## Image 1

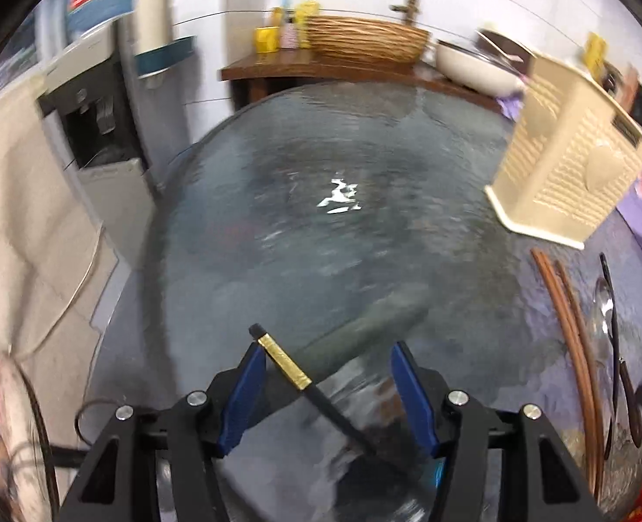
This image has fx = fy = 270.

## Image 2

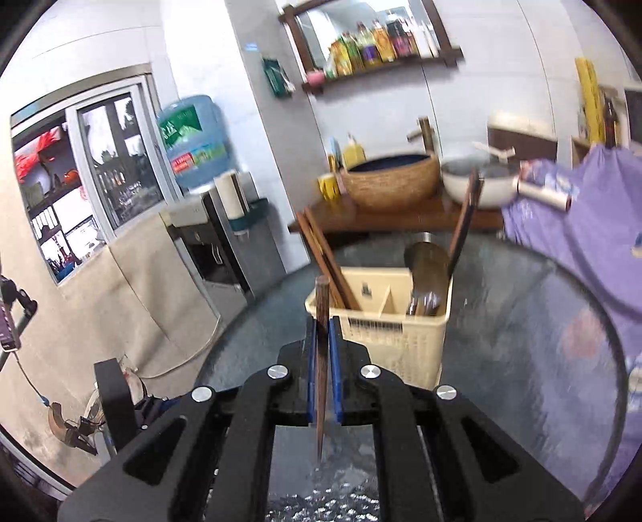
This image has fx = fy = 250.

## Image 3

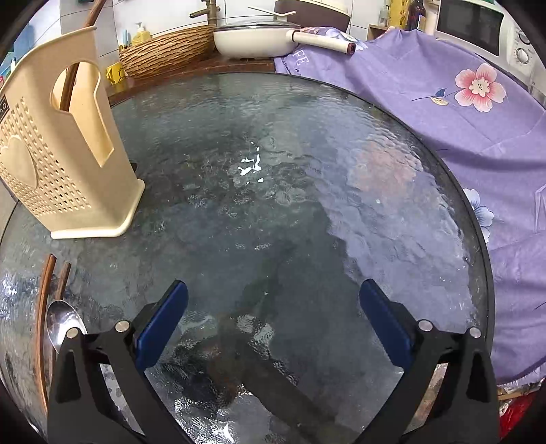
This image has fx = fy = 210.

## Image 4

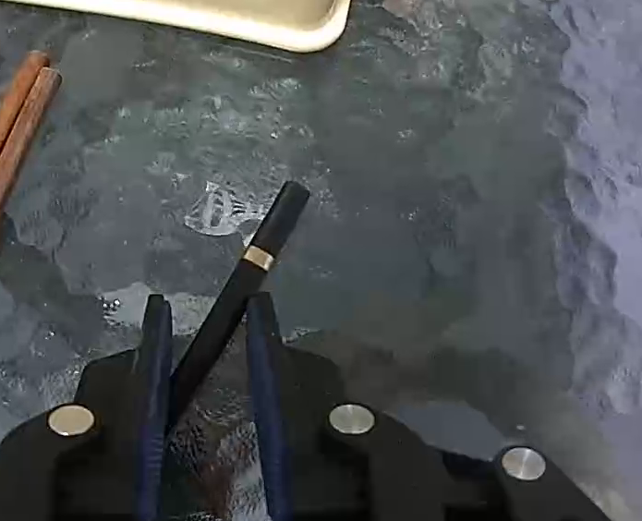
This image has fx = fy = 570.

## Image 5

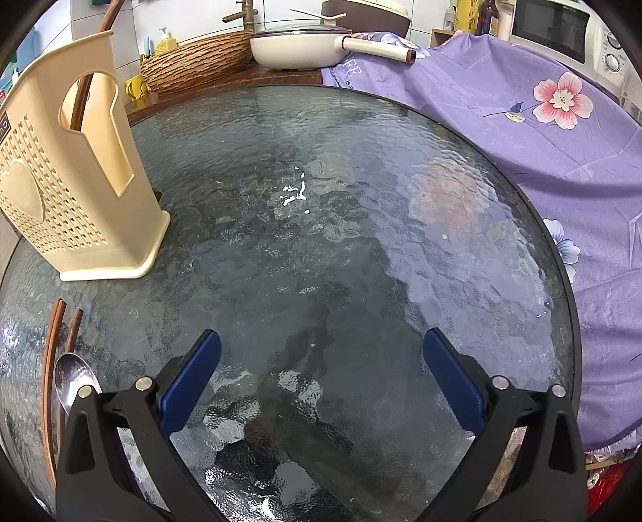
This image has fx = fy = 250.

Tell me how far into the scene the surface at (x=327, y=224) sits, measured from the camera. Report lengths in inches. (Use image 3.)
The depth is 5.8 in.
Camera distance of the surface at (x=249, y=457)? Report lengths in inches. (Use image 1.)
Estimated at 3.8 in.
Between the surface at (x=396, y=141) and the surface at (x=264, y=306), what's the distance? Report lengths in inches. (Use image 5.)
Roughly 9.1 in.
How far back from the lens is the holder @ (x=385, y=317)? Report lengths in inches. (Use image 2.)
8.2 in from the camera.
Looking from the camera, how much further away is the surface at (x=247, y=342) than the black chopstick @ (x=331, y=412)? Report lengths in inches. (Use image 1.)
Close to 0.8 in.
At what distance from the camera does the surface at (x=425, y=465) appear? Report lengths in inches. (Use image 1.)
The camera is 3.6 in from the surface at (x=425, y=465).
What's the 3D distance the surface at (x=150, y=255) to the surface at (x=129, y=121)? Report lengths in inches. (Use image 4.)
They're about 1.6 in apart.
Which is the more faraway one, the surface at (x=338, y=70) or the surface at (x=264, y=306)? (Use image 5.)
I think the surface at (x=338, y=70).
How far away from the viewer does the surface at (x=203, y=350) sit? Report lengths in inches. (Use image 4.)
It's about 5.2 in away.
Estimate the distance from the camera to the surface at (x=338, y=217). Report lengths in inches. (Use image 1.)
Around 7.5 in.
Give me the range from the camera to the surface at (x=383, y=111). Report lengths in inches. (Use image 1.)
13.4 in.
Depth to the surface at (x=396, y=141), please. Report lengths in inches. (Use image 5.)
It's 9.8 in away.
